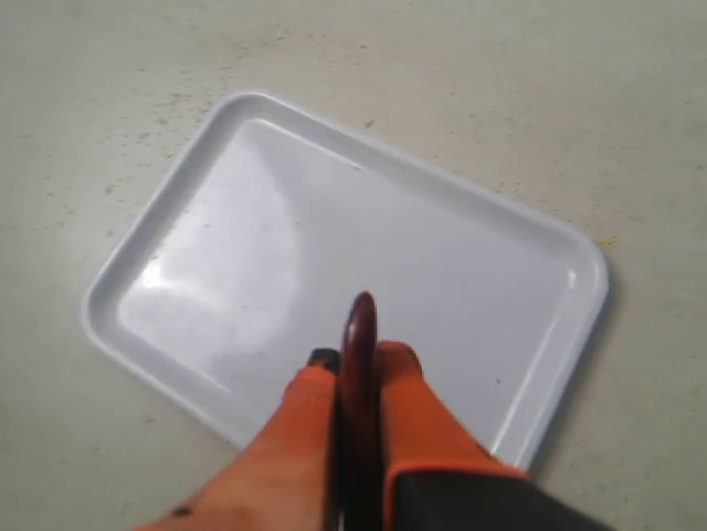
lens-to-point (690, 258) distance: 29.1 centimeters
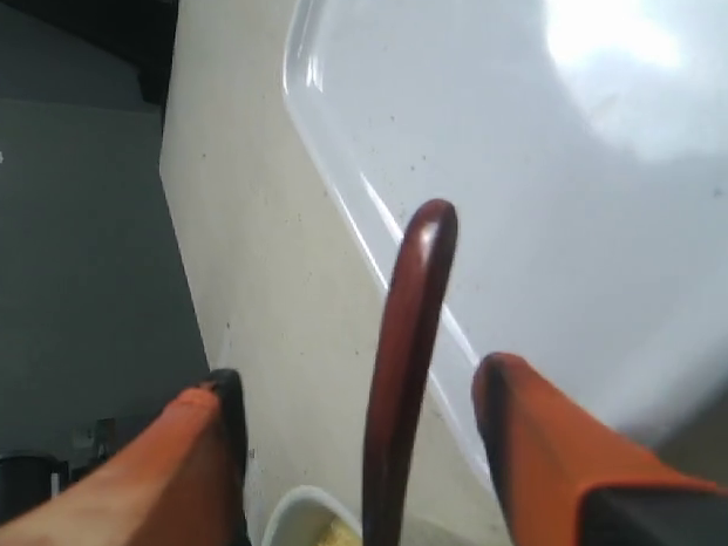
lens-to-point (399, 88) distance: 22.1 centimeters
